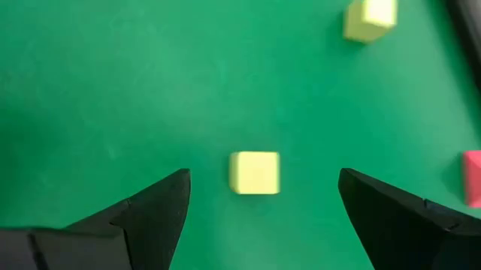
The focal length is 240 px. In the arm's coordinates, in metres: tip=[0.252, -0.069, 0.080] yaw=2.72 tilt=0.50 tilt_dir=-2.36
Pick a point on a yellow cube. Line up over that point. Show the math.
Yellow cube: at (255, 172)
Going straight down, the gripper lands at: (241, 171)
Gap right in the image ≈ 0.009 m
Gap up in the image ≈ 0.000 m
Image right, in the arm's axes = (cos(yaw), sin(yaw)) = (cos(2.72), sin(2.72)) = (-0.912, 0.409)
Image up, in the arm's axes = (-sin(yaw), cos(yaw)) = (-0.409, -0.912)
Move = gap right * image right + gap up * image up = 0.009 * (-0.912, 0.409) + 0.000 * (-0.409, -0.912) = (-0.008, 0.004) m
Goal = tip + move = (0.252, -0.069) + (-0.008, 0.004) = (0.244, -0.065) m
Length of the move = sqrt((-0.008)^2 + 0.004^2) = 0.009 m
Lined up to begin with (within 0.02 m)? 0.009 < 0.02, so yes
